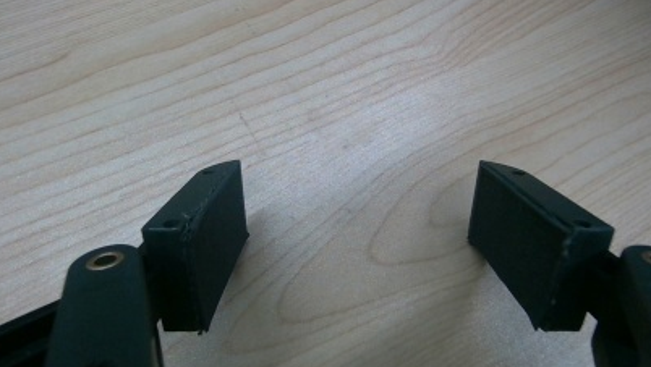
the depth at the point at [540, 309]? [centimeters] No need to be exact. 7 cm.
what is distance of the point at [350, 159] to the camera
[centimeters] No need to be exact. 12 cm.
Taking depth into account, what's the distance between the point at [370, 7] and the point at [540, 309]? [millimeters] 134 mm.
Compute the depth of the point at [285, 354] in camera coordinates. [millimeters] 90 mm.
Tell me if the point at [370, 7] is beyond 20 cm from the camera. No.
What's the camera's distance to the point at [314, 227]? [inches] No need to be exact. 4 in.
